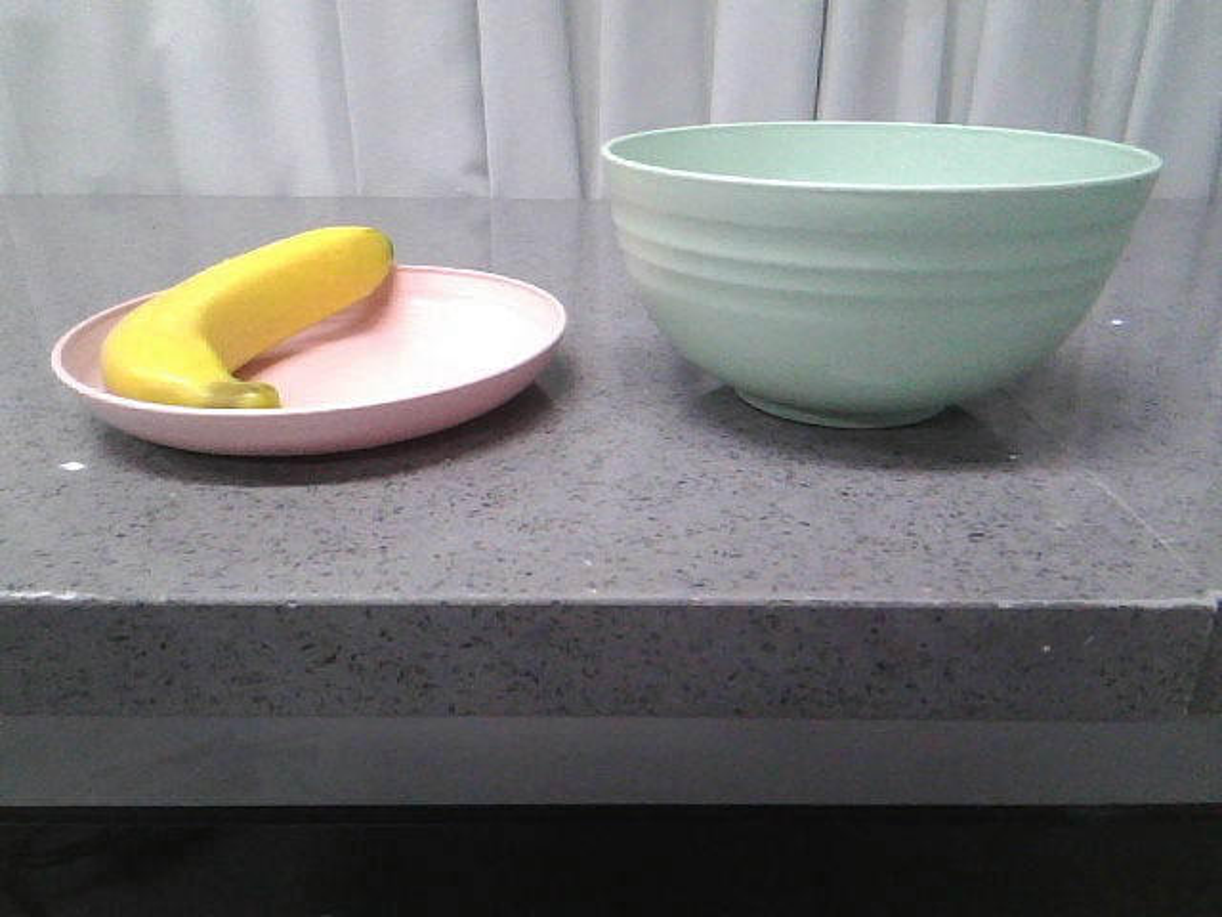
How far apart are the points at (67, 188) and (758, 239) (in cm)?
78.6
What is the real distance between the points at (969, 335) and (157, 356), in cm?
26.5
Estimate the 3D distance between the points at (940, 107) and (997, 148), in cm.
46.9
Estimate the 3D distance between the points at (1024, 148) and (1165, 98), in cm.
51.9
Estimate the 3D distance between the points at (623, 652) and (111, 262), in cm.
79.4
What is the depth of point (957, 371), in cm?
30.6
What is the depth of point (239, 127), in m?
0.824
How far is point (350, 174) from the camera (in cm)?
83.5
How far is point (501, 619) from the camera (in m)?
0.252
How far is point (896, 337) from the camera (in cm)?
29.0
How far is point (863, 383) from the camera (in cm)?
30.6
